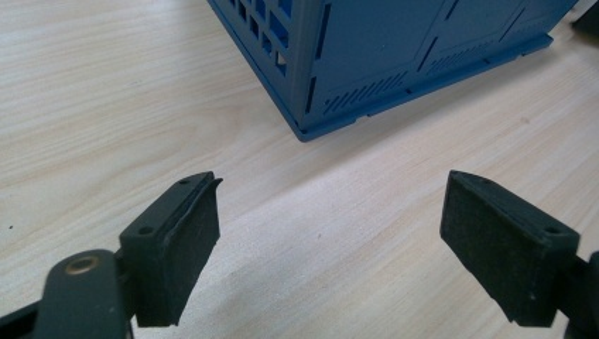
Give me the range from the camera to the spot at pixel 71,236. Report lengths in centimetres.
14.0 cm
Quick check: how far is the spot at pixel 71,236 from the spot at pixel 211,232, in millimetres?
92 mm
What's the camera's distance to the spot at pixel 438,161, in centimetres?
18.8 cm
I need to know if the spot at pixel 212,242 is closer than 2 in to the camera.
no
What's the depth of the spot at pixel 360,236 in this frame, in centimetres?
15.7 cm
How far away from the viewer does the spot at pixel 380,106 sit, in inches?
7.8 in
